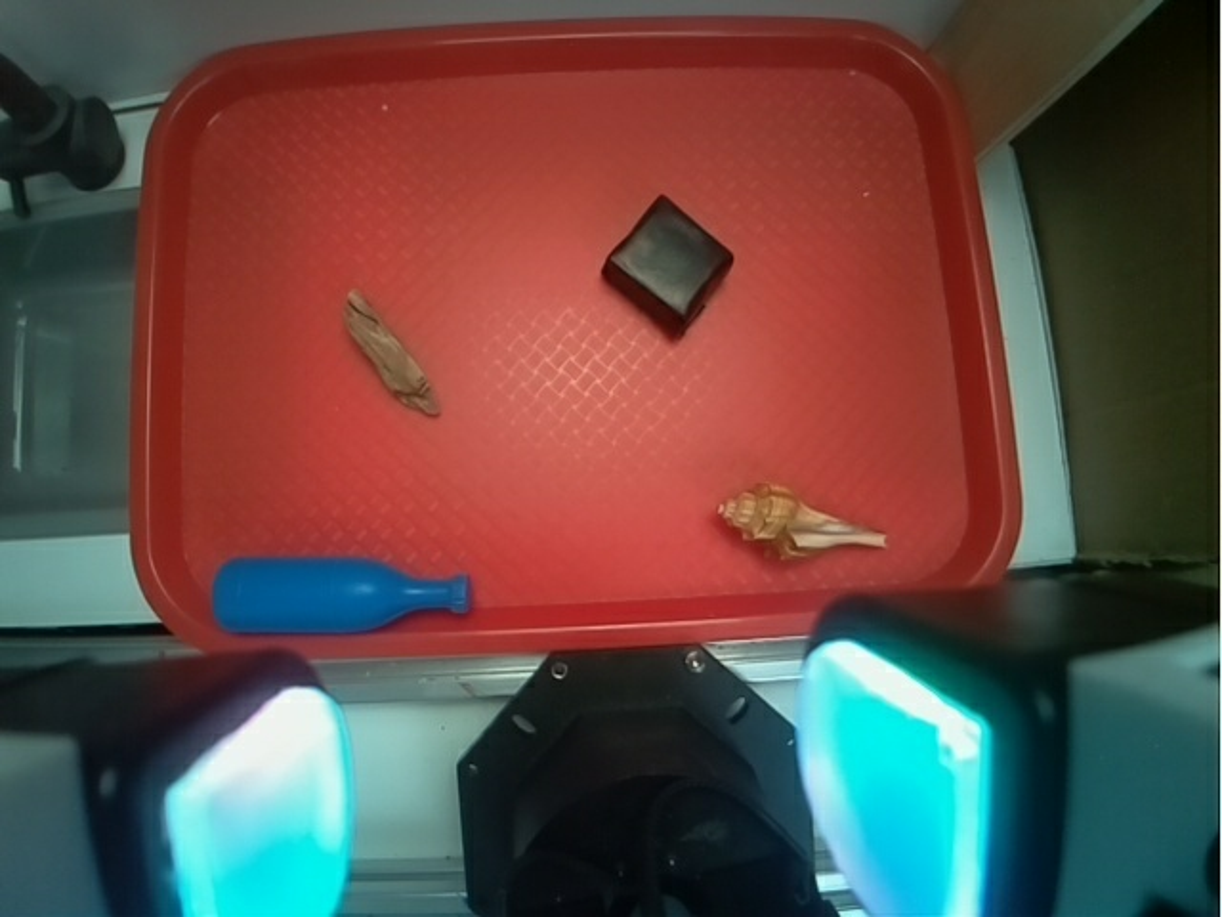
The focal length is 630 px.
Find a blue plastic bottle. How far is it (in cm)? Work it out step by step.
Pixel: (335, 595)
Edge pixels: (212, 596), (468, 596)
Apparent size = 468 - 212 = 256 px
Actual size ≈ 11.7 cm
Depth = focal length × actual size / apparent size = 630 × 11.7 / 256 = 28.8 cm
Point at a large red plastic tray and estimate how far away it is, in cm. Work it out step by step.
Pixel: (193, 383)
Edge pixels: (134, 357), (998, 314)
Apparent size = √((998 - 134)² + (357 - 314)²) = 865 px
Actual size ≈ 42.2 cm
Depth = focal length × actual size / apparent size = 630 × 42.2 / 865 = 30.7 cm
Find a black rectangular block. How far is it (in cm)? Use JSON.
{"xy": [669, 260], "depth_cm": 29.8}
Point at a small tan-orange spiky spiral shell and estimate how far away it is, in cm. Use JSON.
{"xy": [793, 522], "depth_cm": 29.2}
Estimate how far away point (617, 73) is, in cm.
32.4
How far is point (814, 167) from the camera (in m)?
0.321
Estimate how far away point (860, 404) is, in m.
0.309
